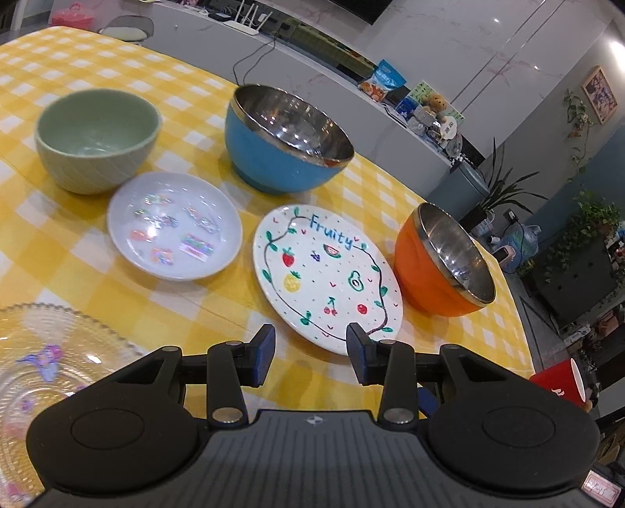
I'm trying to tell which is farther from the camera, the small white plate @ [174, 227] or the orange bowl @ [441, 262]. orange bowl
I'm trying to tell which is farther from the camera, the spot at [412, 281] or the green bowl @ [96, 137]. spot at [412, 281]
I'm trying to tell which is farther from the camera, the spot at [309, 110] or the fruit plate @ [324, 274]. spot at [309, 110]
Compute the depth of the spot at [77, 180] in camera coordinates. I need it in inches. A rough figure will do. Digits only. 5
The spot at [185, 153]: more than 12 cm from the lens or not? yes
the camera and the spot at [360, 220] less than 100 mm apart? no
